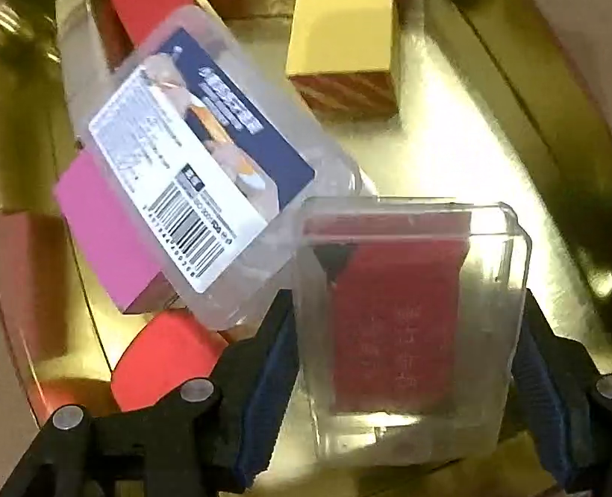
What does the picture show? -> A gripper's two dark jaws are around a clear plastic box, above a shiny gold surface with colorful blocks and another plastic container.
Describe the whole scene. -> Two clear plastic containers sit among colorful blocks on a shiny gold surface, one of them carrying a blue and white label with a barcode. The other container is between the dark jaws of a gripper, with something red visible in or through it. Around them are yellow, pink and red objects.
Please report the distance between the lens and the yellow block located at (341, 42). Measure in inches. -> about 4.6 inches
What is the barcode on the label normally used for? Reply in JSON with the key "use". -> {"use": "identifying a product when it is scanned"}
